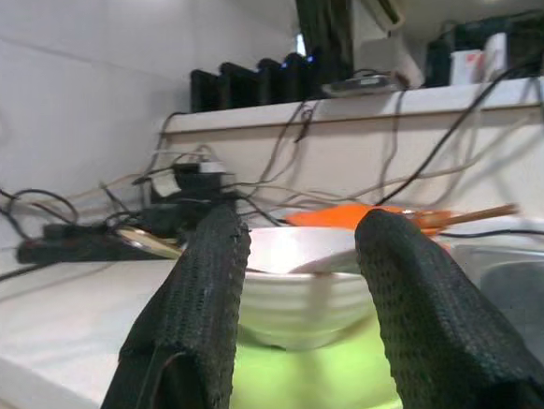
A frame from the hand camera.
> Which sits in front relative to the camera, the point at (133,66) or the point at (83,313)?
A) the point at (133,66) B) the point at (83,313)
B
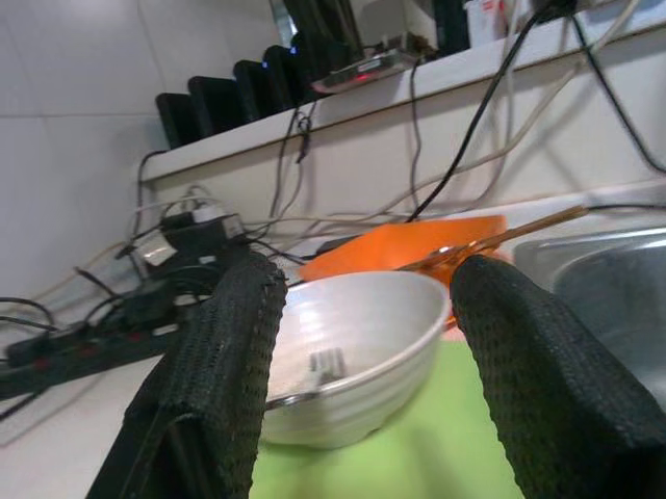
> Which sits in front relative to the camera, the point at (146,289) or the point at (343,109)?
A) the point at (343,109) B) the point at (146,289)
B
